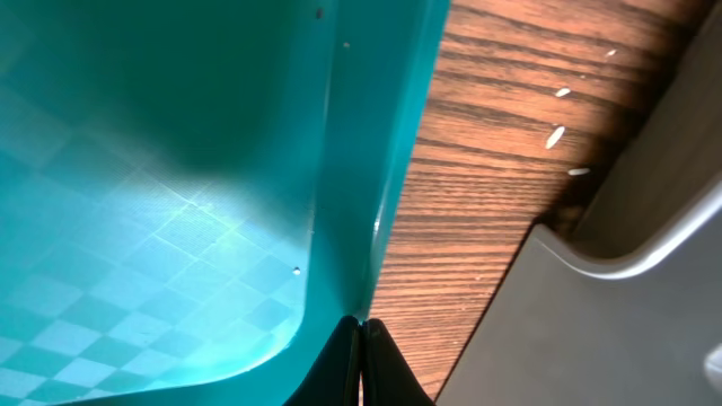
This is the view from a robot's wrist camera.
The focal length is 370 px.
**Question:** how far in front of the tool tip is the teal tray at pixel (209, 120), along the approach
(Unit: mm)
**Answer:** 8 mm.

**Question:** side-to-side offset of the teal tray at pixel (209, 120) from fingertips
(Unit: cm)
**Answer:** Left 3.2 cm.

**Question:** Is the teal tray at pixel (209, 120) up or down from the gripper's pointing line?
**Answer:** Up.

